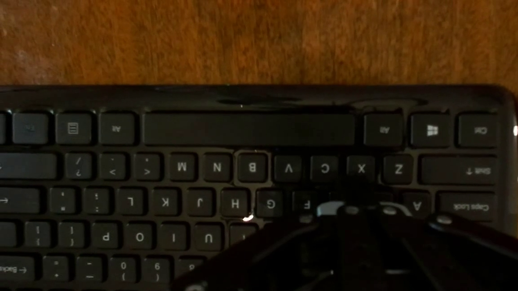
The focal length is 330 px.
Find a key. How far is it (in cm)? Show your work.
Location: (28, 122)
Endpoints: (12, 128), (48, 128)
Span in pixels = 48 - 12 = 36 px
True span ≈ 2.0 cm
Distance = focal length * true span / span in pixels = 330 * 2.0 / 36 = 18.3 cm
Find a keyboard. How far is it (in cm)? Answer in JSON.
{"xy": [150, 171], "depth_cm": 17.6}
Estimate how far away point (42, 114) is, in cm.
17.7
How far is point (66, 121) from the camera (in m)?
0.18
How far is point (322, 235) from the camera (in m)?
0.12
